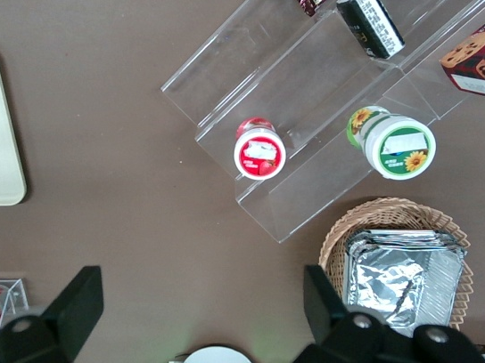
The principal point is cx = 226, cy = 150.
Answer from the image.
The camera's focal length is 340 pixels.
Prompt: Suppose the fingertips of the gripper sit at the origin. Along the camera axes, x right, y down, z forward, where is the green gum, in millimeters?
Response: (155, -57, 137)

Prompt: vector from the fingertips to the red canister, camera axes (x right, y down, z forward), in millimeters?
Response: (43, -52, 207)

